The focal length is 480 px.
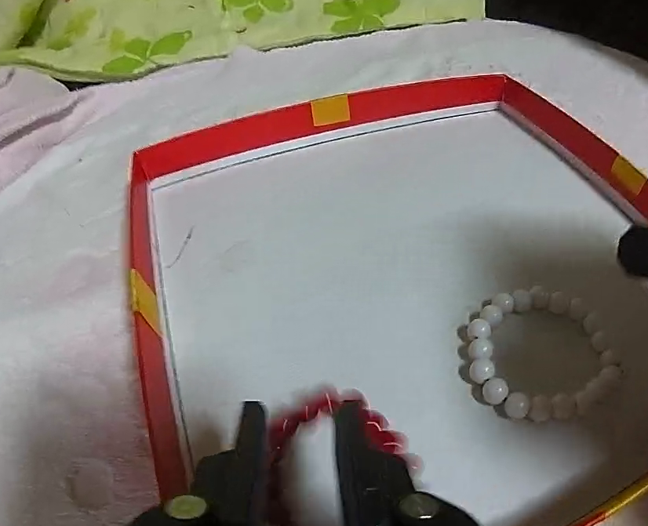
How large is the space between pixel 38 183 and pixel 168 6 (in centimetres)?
34.7

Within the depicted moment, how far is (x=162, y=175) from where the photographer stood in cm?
28.0

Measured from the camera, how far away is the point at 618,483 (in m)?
0.137

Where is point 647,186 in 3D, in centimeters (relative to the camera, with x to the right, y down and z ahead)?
(18.2, -4.6, 22.4)

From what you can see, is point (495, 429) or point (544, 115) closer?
point (495, 429)

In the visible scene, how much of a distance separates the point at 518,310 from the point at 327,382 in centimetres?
8.7

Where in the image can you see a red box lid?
[143,256]

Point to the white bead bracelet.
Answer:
(540, 354)

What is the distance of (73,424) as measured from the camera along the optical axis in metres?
0.175

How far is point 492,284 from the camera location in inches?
8.11

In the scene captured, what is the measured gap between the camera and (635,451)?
0.144 meters

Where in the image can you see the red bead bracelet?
(296, 444)

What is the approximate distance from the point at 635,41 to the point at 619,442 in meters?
0.823

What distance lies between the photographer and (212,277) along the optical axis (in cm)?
22.1

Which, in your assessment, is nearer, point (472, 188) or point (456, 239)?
point (456, 239)

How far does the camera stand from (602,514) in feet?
0.350

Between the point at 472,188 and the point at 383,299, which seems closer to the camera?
the point at 383,299

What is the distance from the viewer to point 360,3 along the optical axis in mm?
520

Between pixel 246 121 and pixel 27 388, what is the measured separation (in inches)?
7.70

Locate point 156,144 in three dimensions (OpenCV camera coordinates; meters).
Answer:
(-0.099, -0.072, 0.270)
